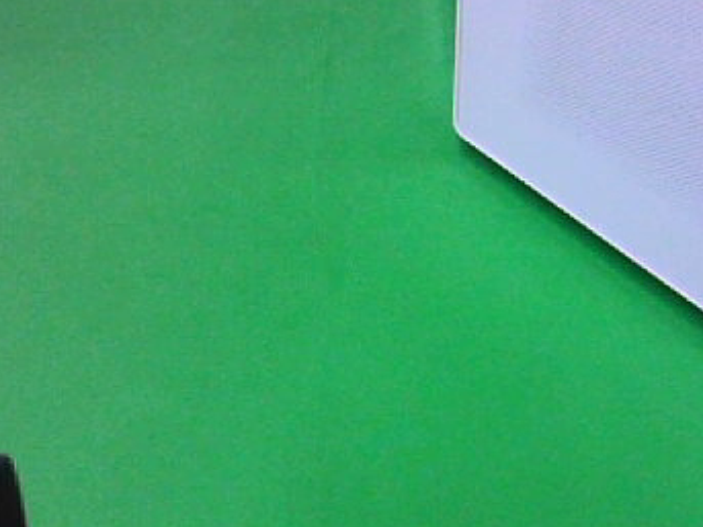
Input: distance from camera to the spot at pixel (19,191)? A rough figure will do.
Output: 21 in
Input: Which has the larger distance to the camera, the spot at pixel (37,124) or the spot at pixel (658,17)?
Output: The spot at pixel (37,124)
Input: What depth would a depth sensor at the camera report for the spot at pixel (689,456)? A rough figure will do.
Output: 15 in
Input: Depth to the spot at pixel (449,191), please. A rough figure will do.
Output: 20 in
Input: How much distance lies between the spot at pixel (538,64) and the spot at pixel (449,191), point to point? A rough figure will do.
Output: 4 in
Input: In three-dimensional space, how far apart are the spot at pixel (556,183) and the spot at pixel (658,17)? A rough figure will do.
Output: 5 in
